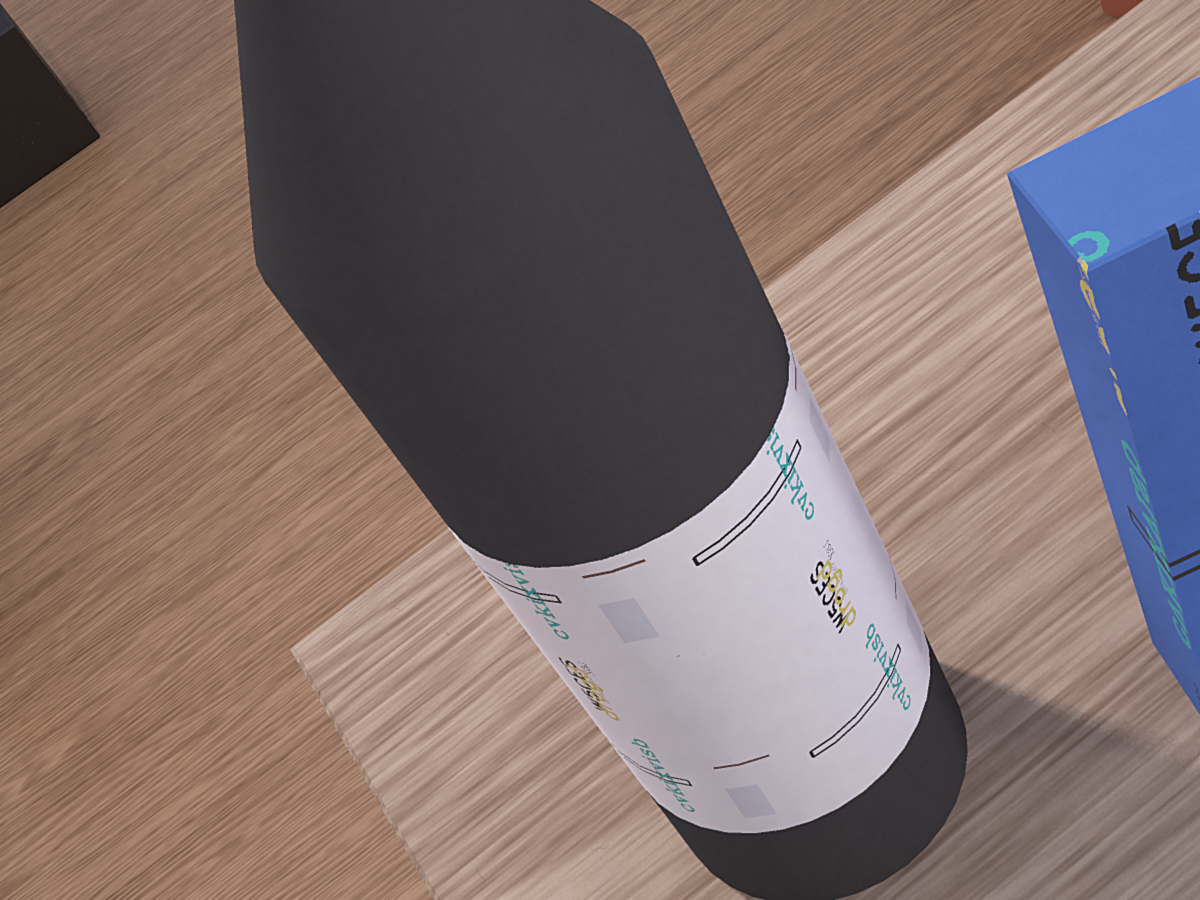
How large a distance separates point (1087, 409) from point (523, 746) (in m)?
0.22

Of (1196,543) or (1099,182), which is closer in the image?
(1099,182)

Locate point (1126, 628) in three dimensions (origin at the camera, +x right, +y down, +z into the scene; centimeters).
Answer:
(14.8, 5.0, 45.9)

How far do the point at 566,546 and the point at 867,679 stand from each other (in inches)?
3.89

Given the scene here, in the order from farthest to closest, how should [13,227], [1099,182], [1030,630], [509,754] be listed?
[13,227] → [509,754] → [1030,630] → [1099,182]

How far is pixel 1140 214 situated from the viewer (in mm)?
313

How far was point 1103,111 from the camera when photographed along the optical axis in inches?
23.93

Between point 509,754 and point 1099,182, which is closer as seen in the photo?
point 1099,182

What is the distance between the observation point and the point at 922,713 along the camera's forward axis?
42.2 cm

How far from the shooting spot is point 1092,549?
48.1 centimetres

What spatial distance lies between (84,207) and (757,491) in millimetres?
2255

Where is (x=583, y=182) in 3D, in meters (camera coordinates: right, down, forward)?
(-0.003, -0.047, 0.288)

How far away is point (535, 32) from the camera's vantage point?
0.29 meters

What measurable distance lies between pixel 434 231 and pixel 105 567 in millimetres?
1621

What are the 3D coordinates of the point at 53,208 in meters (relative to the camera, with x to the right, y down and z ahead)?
(-0.826, -0.365, 2.461)

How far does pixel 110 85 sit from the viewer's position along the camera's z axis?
2677mm

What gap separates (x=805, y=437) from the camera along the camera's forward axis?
0.36m

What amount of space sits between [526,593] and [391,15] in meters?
0.14

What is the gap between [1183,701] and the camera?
438 mm

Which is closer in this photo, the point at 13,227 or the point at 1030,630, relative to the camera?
the point at 1030,630

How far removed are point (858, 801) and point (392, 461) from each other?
134.5cm

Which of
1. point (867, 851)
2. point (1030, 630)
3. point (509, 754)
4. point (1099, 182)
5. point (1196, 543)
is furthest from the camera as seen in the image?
point (509, 754)

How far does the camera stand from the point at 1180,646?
410mm
